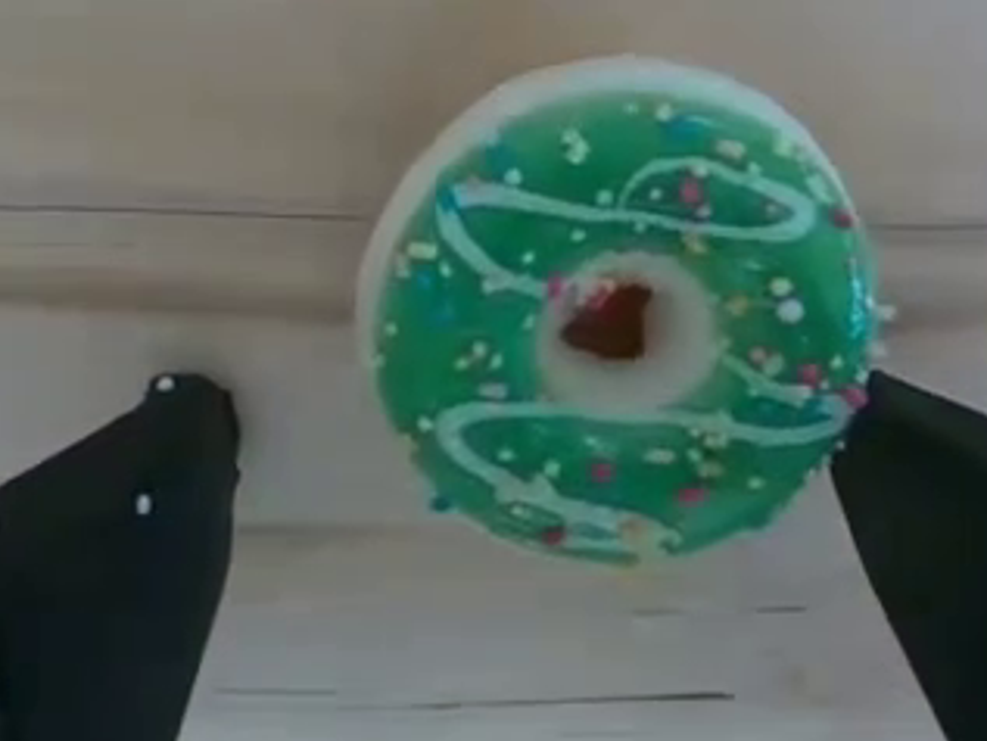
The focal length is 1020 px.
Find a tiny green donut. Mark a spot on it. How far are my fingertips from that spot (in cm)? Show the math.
Where the fingertips would meet: at (534, 409), depth ≈ 10.9 cm
Tiny green donut: at (627, 182), depth ≈ 8.6 cm
Forward = object depth - fingertip depth = 8.6 - 10.9 = -2.3 cm
Right of the fingertips ≈ 0.6 cm
Down from the fingertips ≈ -2.3 cm
Total distance = √(forward² + right² + down²) = √((-2.3)² + 0.6² + (-2.3)²) = 3.3 cm
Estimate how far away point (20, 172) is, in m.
0.102
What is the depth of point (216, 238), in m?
0.104
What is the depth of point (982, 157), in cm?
10.6
